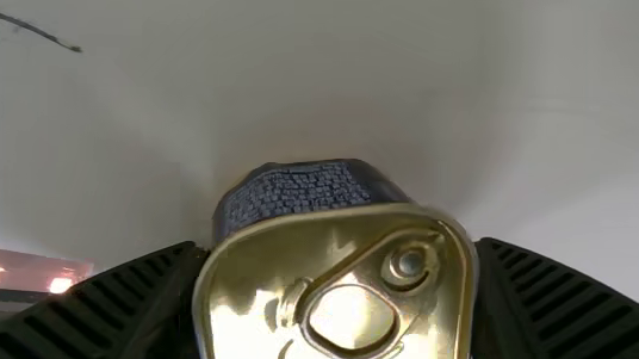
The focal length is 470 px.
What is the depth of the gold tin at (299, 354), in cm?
9.8
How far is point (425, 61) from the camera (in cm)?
11.9
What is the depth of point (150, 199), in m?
0.12
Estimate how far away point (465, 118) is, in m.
0.13
